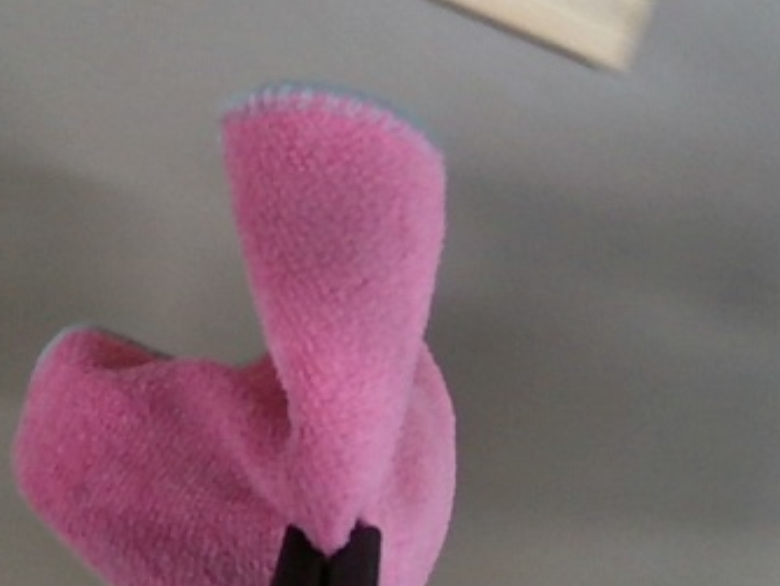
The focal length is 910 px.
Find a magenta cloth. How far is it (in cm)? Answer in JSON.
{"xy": [171, 470], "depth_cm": 16.1}
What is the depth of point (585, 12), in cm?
46.8
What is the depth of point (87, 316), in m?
0.435
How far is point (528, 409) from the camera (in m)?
0.539
